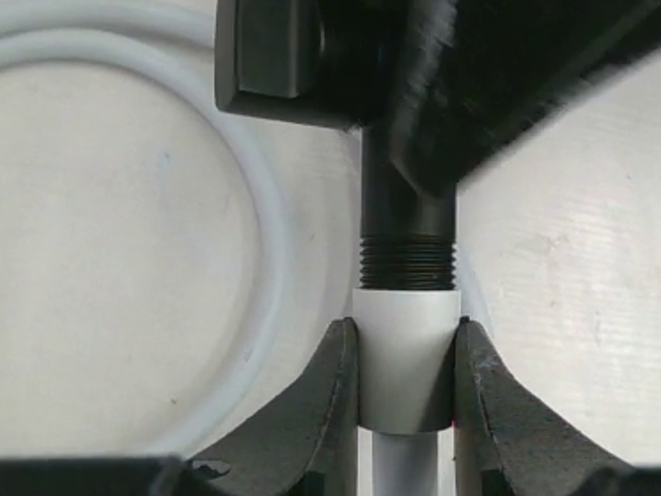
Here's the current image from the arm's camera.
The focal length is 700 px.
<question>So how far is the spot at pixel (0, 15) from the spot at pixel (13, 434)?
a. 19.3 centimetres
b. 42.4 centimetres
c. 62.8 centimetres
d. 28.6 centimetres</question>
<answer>a</answer>
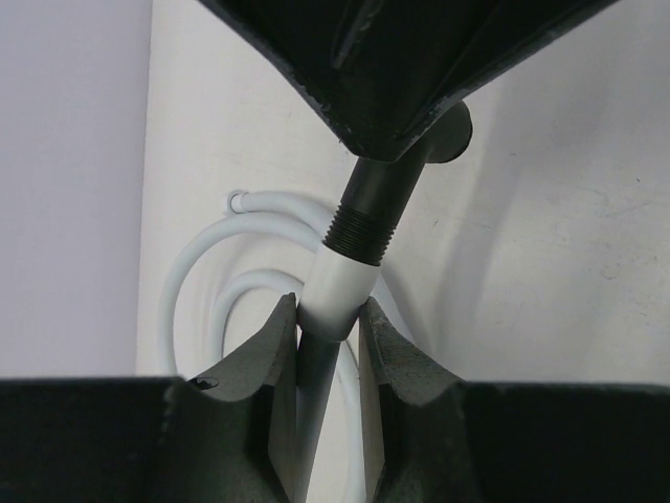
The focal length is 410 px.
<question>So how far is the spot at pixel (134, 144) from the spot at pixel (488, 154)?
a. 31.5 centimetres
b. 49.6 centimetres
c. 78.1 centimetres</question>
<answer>b</answer>
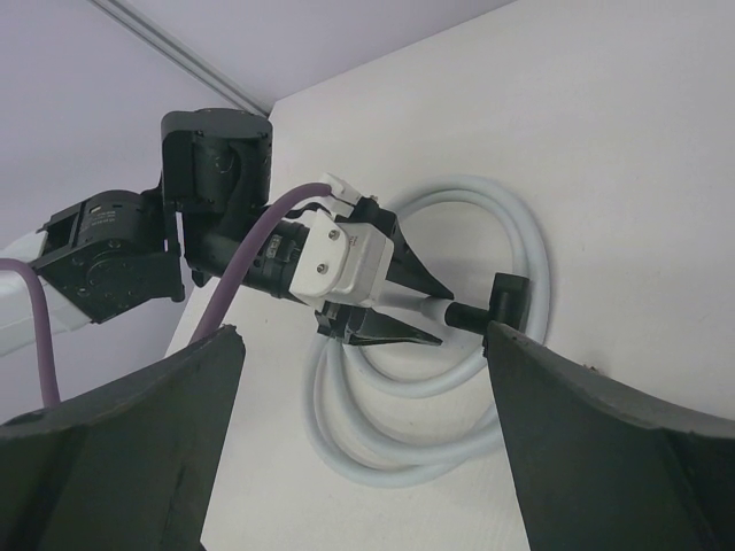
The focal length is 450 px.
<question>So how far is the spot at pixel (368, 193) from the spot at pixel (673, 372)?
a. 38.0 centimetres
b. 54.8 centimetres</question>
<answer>a</answer>
